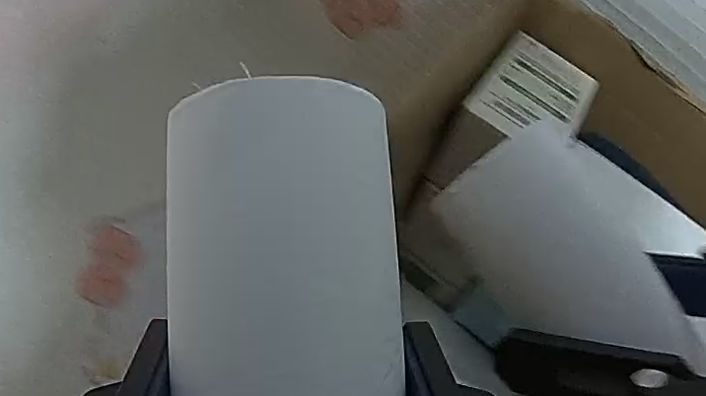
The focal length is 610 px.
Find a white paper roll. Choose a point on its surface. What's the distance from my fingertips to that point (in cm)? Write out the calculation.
Where the fingertips would meet: at (305, 344), depth: about 13.1 cm
White paper roll: at (286, 330), depth: about 9.6 cm
Ahead = object depth - fingertip depth = 9.6 - 13.1 = -3.5 cm
Right of the fingertips: about -0.3 cm
Down from the fingertips: about -1.2 cm
Total distance = sqrt(ahead^2 + right^2 + down^2) = sqrt((-3.5)^2 + (-0.3)^2 + (-1.2)^2) = 3.7 cm
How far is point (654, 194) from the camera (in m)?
0.259
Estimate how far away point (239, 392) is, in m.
0.095
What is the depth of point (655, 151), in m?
0.282
